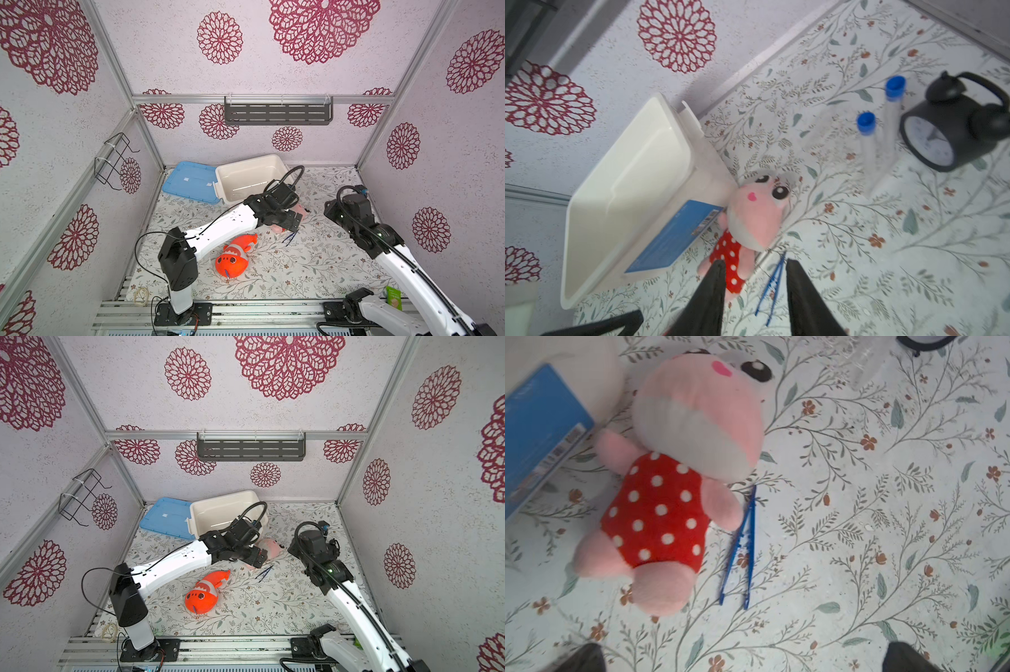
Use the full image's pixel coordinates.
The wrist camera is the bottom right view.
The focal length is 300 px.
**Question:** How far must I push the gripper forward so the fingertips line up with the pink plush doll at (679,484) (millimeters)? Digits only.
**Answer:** 136

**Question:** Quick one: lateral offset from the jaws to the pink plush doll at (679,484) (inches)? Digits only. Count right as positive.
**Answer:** -1.9

